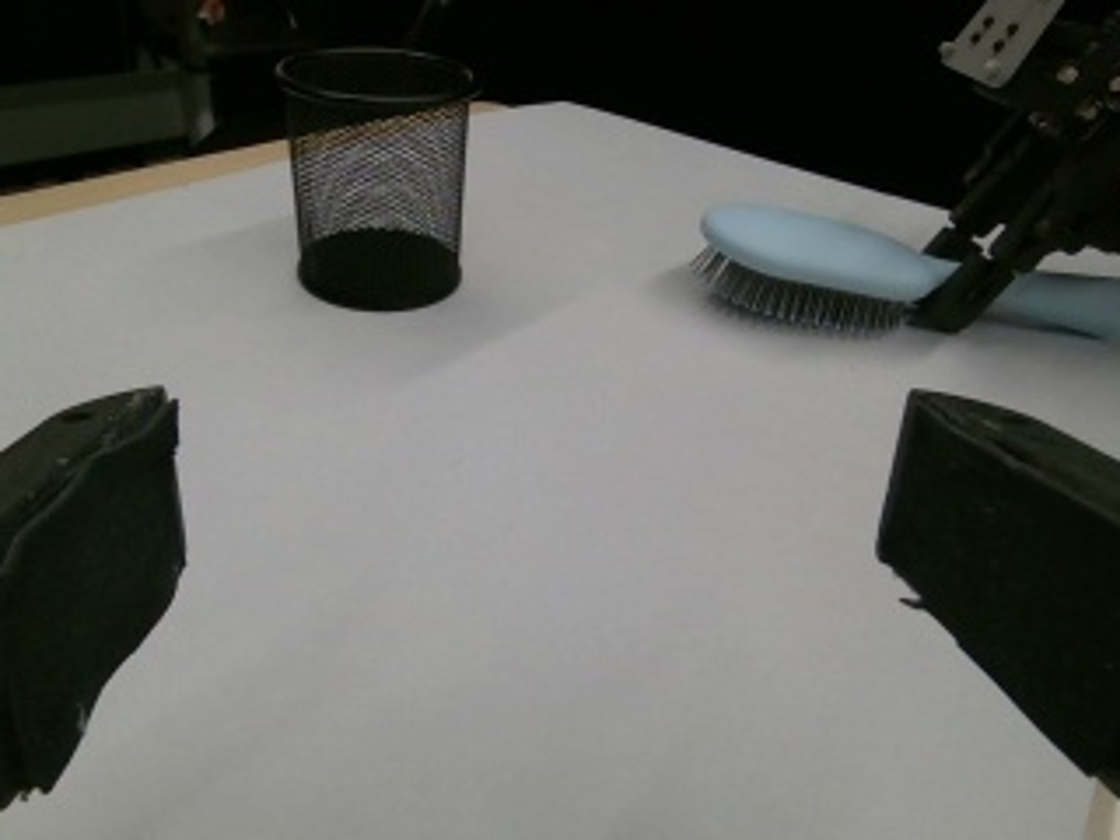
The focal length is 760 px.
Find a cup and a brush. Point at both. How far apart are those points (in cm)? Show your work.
Cup: at (351, 208), depth ~ 33.2 cm
Brush: at (799, 271), depth ~ 35.5 cm
Offset across the image ~ 20.7 cm
Depth offset = 35.5 - 33.2 = 2.3 cm
Distance = sqrt(offset across the image**2 + depth offset**2) = sqrt(20.7**2 + 2.3**2) = 20.8 cm
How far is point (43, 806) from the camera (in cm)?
16.8
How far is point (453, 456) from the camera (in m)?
0.279
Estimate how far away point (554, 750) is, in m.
0.189
